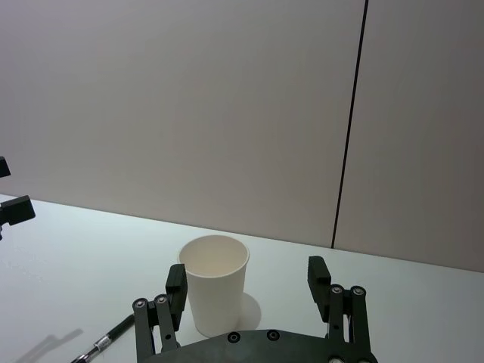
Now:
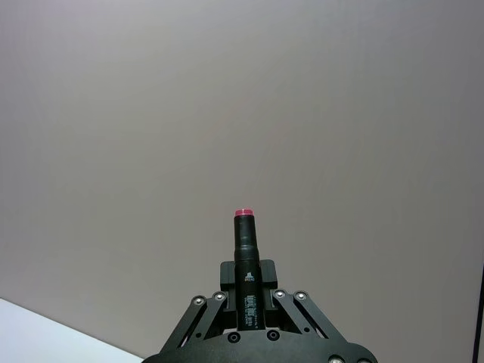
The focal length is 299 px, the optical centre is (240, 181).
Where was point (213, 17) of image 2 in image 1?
out of view
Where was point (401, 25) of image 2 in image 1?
out of view
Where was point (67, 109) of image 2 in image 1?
[27, 28]
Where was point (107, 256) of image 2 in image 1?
[102, 153]
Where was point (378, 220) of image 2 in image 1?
[293, 104]
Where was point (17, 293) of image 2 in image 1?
[34, 191]
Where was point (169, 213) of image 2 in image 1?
[145, 114]
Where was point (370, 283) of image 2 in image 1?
[289, 146]
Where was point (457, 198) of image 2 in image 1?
[340, 84]
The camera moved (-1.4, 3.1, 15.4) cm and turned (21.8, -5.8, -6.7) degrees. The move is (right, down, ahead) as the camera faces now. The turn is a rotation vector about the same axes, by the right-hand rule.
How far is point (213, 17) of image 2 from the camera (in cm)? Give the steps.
In image 1: out of view, so can't triangulate
Depth by eye ≈ 40.1 cm
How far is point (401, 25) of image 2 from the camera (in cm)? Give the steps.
In image 1: out of view, so can't triangulate
Depth by eye ≈ 31.5 cm
